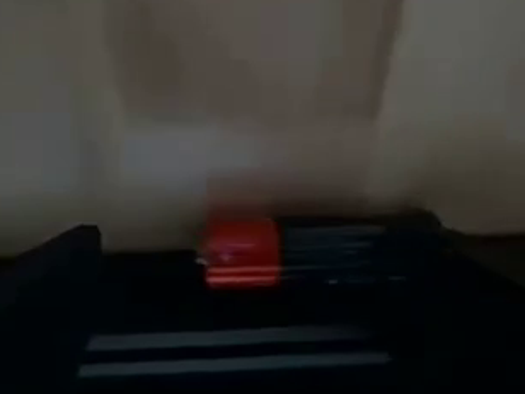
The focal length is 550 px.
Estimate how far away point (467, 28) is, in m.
0.089
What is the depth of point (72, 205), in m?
0.119
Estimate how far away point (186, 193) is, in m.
0.116
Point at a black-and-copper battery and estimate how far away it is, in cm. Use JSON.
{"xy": [265, 251], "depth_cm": 11.1}
